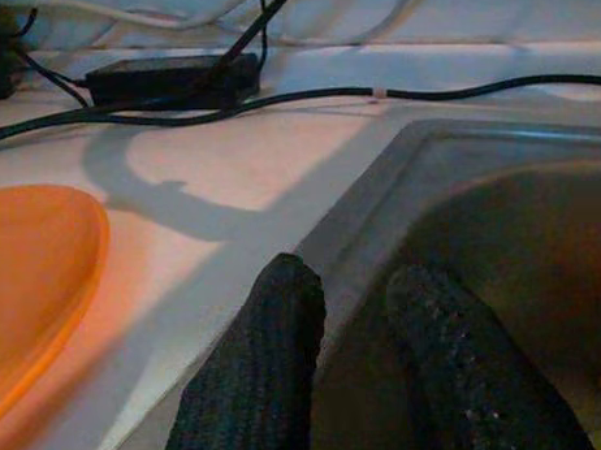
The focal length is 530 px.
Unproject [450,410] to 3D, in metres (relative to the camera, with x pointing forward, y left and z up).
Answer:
(0.064, -0.019, -0.024)

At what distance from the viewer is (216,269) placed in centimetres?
20.0

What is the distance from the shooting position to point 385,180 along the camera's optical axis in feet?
0.822

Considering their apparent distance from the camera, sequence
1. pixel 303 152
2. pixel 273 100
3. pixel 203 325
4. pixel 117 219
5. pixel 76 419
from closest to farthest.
pixel 76 419 → pixel 203 325 → pixel 117 219 → pixel 303 152 → pixel 273 100

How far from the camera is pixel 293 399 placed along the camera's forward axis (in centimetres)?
6.5

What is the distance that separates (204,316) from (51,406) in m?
0.051

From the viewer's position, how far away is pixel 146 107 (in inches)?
15.70

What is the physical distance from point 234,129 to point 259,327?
0.287 meters

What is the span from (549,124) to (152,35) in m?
0.323

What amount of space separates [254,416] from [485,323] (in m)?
0.036

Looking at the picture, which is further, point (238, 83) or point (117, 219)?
point (238, 83)

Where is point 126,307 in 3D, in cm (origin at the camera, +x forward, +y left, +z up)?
(18.3, 6.1, -2.9)

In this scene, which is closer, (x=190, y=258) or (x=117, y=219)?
(x=190, y=258)

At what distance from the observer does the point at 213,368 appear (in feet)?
0.229

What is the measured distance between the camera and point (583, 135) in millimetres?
273

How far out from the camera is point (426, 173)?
0.844 ft

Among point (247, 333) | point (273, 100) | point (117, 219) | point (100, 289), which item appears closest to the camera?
point (247, 333)

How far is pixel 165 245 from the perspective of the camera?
0.728 ft

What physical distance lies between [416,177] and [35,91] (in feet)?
1.333

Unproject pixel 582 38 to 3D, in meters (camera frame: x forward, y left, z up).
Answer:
(0.322, -0.178, 0.118)

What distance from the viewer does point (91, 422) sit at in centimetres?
13.7

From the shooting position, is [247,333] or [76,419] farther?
[76,419]

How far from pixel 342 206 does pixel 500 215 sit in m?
0.084
